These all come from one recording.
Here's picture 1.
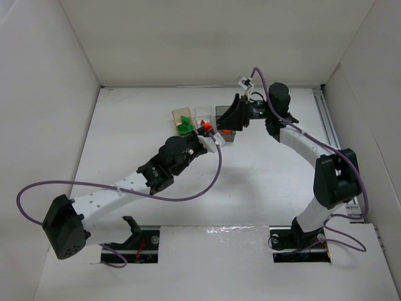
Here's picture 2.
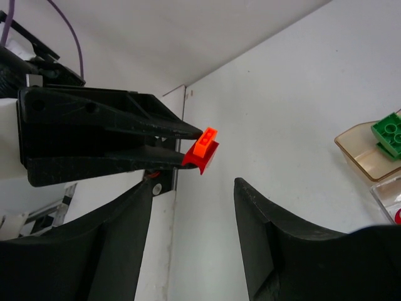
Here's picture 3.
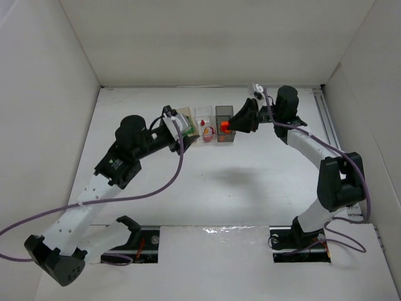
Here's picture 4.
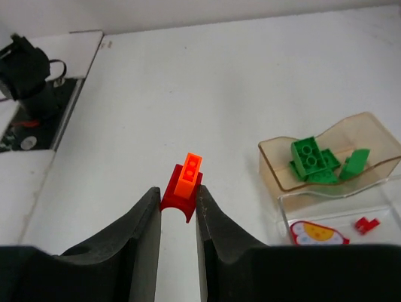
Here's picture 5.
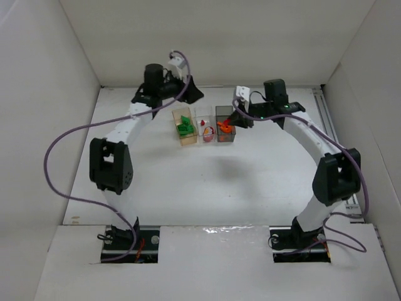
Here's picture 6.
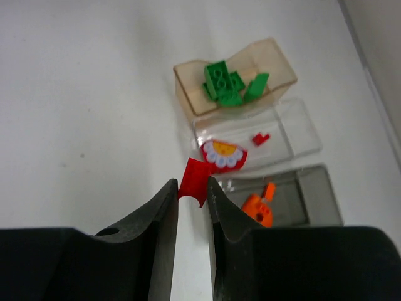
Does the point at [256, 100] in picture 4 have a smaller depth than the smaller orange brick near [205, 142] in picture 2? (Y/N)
N

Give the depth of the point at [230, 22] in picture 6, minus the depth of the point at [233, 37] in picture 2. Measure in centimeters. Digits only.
-23.2

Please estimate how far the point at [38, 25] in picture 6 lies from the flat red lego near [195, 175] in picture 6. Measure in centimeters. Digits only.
42.8

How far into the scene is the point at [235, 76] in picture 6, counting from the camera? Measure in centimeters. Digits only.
39.9

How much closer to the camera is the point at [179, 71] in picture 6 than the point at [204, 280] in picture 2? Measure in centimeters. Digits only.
6.7

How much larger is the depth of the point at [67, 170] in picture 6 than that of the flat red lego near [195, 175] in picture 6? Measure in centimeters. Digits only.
19.8

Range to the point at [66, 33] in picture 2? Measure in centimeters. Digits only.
69.2

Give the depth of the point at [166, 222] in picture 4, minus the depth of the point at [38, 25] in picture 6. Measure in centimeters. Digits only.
-30.1

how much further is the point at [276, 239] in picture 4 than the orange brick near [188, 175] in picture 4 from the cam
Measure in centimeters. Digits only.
23.4

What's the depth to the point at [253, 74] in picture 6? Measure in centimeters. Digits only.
41.7

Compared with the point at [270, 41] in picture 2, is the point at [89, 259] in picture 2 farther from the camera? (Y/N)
N

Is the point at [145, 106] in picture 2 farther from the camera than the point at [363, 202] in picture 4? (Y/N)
N

